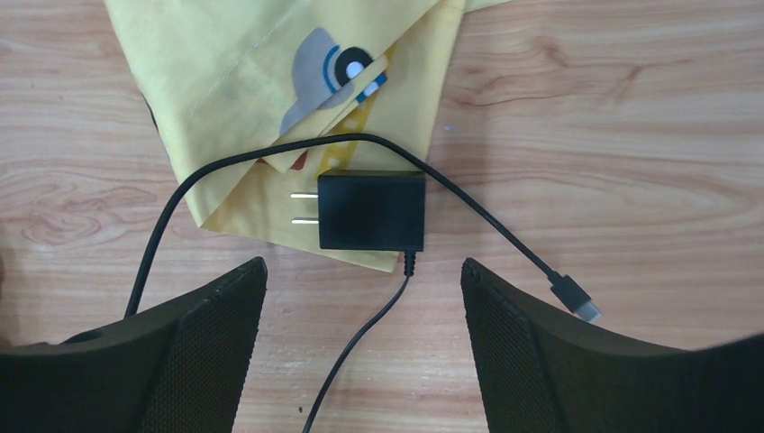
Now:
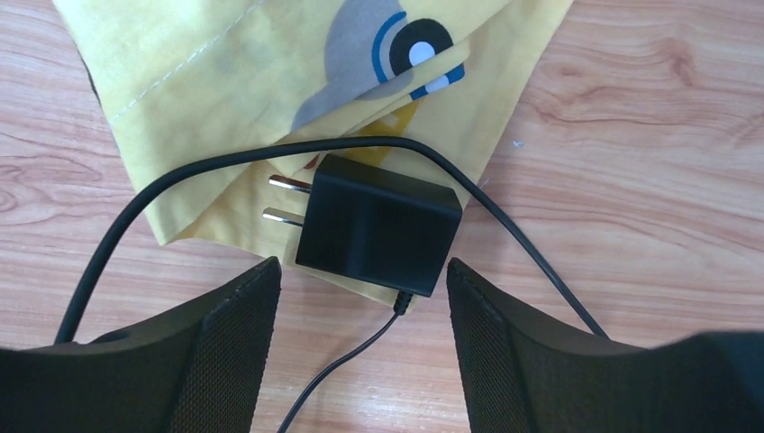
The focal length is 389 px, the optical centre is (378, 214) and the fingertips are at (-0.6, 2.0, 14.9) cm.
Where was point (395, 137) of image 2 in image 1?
[356, 133]
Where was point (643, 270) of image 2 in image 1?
[575, 214]
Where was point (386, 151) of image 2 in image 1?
[354, 145]
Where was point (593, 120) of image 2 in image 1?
[500, 101]
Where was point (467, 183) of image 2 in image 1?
[419, 163]
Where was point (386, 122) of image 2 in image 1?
[348, 125]
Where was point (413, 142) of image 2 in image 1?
[370, 135]
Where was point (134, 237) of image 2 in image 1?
[181, 242]
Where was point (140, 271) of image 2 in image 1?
[185, 268]
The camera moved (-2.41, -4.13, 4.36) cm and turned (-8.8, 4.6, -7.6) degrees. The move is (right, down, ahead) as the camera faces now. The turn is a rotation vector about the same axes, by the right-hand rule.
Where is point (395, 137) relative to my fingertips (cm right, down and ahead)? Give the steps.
Match in image 1: (356, 133)
Lens distortion: small
Without the rotation = (356, 133) rotated by (8.8, -4.6, 7.6) degrees = (338, 63)
Disparity in y = 63 − 137 = -74 px
Pixels from centre = 63 − 214 = -151 px
Depth = (focal length × move down − pixels from centre × move ahead) / disparity = (389 × (-4.13) − (-151) × 4.36) / (-74) = (-1606.57 − (-658.36)) / (-74) = -948.21 / (-74) = 12.8 cm
Right of the camera = (x − centre x) × depth / focal length = (395 − 378) × 12.8 / 389 = 0.6 cm
Down from the camera = (y − centre y) × depth / focal length = (137 − 214) × 12.8 / 389 = -2.5 cm
Offset = (right, down, depth) − fingertips = (0.6, -2.5, 12.8) − (-0.6, 2.0, 14.9) = (1.2, -4.5, -2.1) cm
Between the fingers? no
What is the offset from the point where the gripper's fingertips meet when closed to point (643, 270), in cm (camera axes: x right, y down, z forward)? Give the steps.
Match in image 1: (575, 214)
Lens distortion: small
Without the rotation = (575, 214) rotated by (8.8, -4.6, 7.6) degrees = (541, 178)
Disparity in x = 541 − 643 = -102 px
Pixels from centre = 541 − 378 = 163 px
Depth = (focal length × move right − pixels from centre × move ahead) / disparity = (389 × (-2.41) − 163 × 4.36) / (-102) = (-937.49 − 710.68) / (-102) = -1648.17 / (-102) = 16.2 cm
Right of the camera ≈ 11.2 cm
Down from the camera ≈ 2.4 cm
Offset = (right, down, depth) − fingertips = (11.2, 2.4, 16.2) − (-0.6, 2.0, 14.9) = (11.8, 0.4, 1.3) cm
Between the fingers? no
